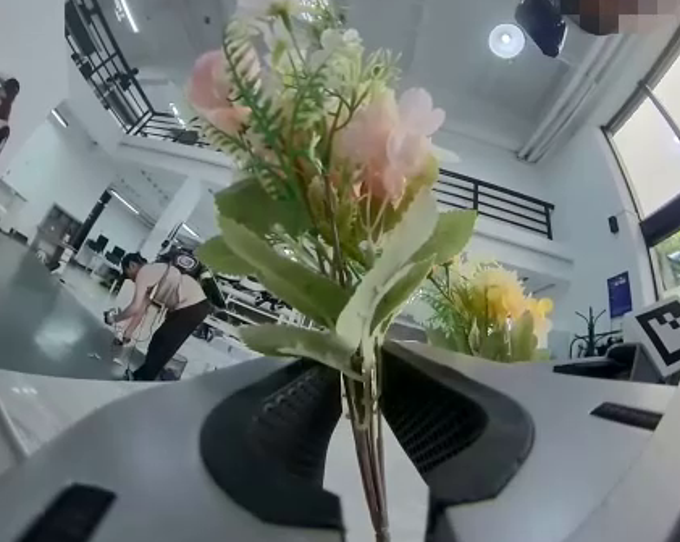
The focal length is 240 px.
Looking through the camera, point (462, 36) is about 2.418 m away.
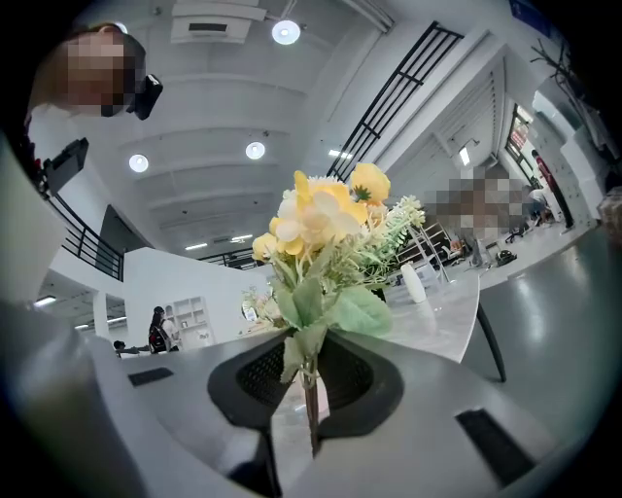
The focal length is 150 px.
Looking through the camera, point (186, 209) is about 4.493 m away.
